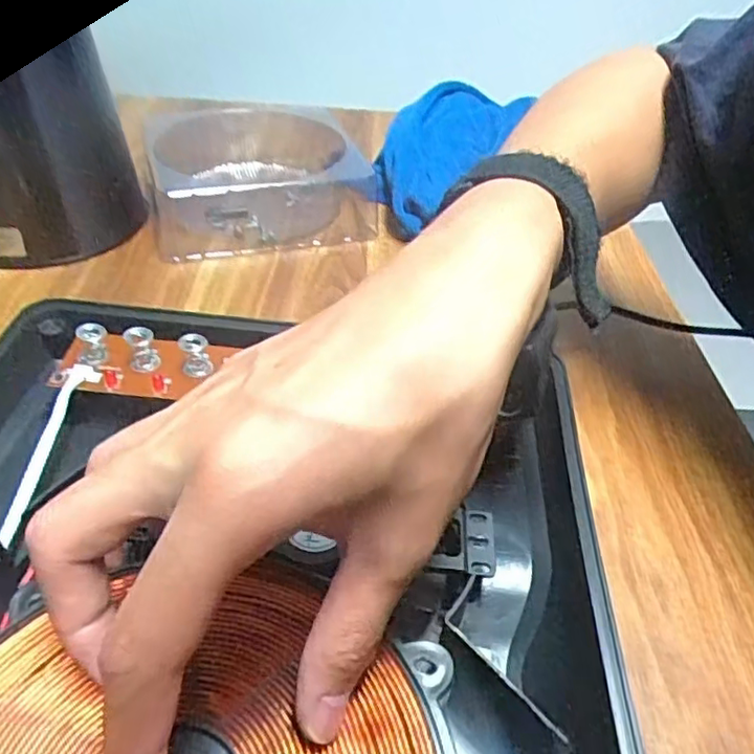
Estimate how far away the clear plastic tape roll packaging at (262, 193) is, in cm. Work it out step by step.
Opposite edges: (150, 193), (372, 168)
Actual size ~ 19.1 cm
Apparent size = sqrt((372 - 150)**2 + (193 - 168)**2) = 223 px
Focal length ~ 650 px
Depth = focal length * actual size / apparent size = 650 * 19.1 / 223 = 55.7 cm
